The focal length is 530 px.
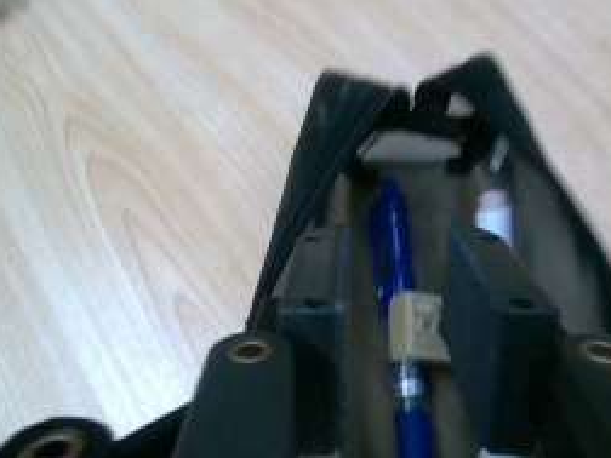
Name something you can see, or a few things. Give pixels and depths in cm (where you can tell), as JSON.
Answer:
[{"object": "blue pen", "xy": [389, 214], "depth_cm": 21.4}, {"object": "white pen", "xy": [495, 214]}, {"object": "case", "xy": [316, 175], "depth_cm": 14.6}]

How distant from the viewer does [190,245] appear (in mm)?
230

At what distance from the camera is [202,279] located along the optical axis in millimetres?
222

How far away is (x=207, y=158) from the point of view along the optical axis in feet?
0.812

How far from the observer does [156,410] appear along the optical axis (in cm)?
20.2

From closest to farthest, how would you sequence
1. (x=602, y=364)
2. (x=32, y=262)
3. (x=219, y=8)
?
(x=602, y=364)
(x=32, y=262)
(x=219, y=8)

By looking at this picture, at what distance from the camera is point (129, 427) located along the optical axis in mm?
201

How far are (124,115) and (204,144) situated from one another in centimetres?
4.7

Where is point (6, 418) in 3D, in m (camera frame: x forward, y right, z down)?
(0.211, -0.117, 0.074)

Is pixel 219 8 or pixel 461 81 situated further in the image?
pixel 219 8

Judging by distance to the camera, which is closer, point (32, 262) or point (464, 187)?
point (464, 187)

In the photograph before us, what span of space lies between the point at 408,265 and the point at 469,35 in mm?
126

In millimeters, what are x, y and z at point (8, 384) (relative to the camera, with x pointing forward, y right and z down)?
(217, -119, 62)

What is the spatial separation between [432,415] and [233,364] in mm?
136

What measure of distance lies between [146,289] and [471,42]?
0.619 ft

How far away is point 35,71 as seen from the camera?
0.950 ft

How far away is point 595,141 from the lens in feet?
0.719

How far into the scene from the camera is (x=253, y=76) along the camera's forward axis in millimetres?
264
